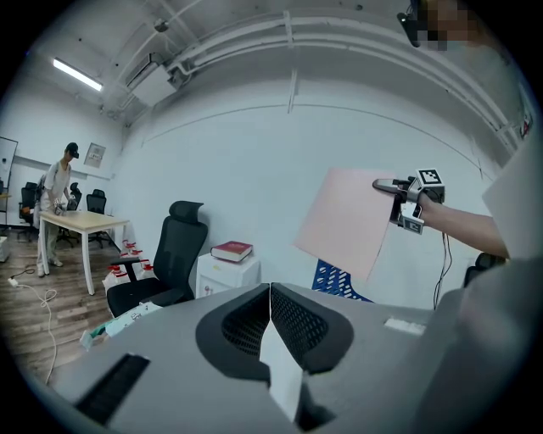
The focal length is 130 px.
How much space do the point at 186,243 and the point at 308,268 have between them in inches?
35.74

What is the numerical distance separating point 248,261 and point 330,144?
1029 millimetres

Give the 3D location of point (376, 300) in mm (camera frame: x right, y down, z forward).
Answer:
(733, 581, 648)

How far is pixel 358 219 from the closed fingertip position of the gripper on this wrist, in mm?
308

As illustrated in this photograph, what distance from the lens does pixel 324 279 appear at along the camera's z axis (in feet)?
1.667

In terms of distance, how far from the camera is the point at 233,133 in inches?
42.21

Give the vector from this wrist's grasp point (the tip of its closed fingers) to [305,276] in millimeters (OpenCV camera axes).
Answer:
(235, 363, 720)

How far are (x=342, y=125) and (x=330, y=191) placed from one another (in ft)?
2.856

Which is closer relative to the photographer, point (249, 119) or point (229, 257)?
point (229, 257)

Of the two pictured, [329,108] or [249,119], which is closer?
[329,108]

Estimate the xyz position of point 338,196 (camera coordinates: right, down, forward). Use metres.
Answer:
(0.210, -0.066, 0.371)

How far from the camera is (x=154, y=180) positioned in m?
1.375

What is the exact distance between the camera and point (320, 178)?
85.2 centimetres

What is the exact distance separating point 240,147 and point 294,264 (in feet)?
3.453

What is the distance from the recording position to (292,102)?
3.070ft

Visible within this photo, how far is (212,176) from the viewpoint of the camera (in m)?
1.087

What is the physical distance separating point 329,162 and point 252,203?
2.138ft

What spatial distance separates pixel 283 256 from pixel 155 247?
1584mm

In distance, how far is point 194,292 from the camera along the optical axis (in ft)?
2.845

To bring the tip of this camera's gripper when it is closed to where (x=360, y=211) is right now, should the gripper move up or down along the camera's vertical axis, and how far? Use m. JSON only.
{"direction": "up", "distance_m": 0.069}

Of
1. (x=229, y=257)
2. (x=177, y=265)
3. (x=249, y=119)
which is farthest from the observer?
(x=249, y=119)

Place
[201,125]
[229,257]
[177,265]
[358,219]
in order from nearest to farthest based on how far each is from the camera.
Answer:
[358,219], [229,257], [177,265], [201,125]

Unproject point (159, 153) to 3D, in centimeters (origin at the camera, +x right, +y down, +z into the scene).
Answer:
(-161.9, -92.9, 141.0)

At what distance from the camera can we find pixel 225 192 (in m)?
1.036

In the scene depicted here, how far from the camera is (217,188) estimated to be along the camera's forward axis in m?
1.061

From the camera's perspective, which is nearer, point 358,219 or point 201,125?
point 358,219

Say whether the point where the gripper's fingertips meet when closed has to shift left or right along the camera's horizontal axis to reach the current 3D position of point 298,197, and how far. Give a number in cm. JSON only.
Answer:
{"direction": "right", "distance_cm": 18.3}
